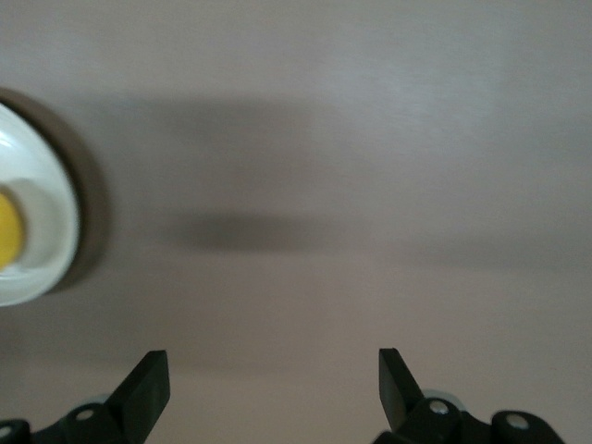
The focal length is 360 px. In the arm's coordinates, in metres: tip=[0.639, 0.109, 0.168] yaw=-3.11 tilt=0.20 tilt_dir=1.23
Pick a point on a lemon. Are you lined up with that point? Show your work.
Lemon: pixel (7, 232)
Going straight down, the gripper lands at: (297, 236)
Error right in the picture ≈ -0.248 m
Error up in the picture ≈ 0.012 m
Picture right, in the arm's axes = (cos(yaw), sin(yaw)) = (cos(-3.11), sin(-3.11)) = (-1.000, -0.032)
Picture up, in the arm's axes = (-sin(yaw), cos(yaw)) = (0.032, -1.000)
Move = error right × picture right + error up × picture up = -0.248 × (-1.000, -0.032) + 0.012 × (0.032, -1.000) = (0.248, -0.004) m
Goal = tip + move = (0.639, 0.109) + (0.248, -0.004) = (0.887, 0.105) m
Distance to move = √(0.248² + (-0.004)²) = 0.248 m
Lined up (within 0.02 m)? 0.248 ≥ 0.02, so no
